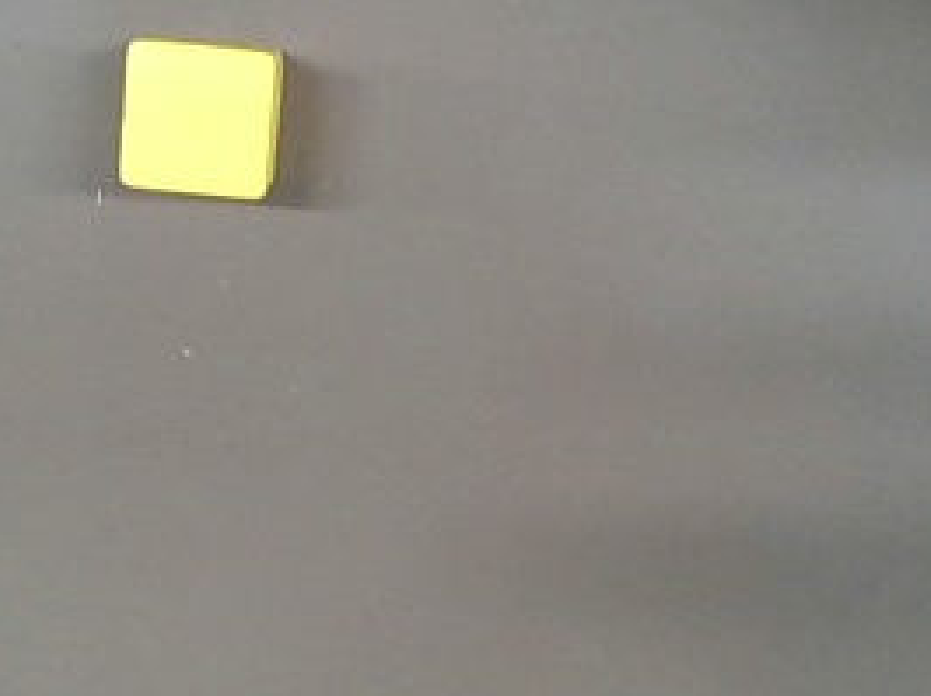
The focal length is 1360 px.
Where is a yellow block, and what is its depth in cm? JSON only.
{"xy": [201, 127], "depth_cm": 45.1}
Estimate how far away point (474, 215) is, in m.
0.507
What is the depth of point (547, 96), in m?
0.496
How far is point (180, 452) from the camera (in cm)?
53.0
